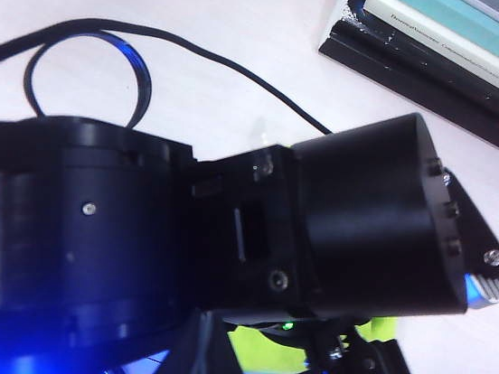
(1) to get to the black arm housing at (220, 229), which way does the gripper go and how far on each axis
Answer in millimeters.
Solution: right 2 millimetres, then up 2 millimetres, then forward 27 millimetres
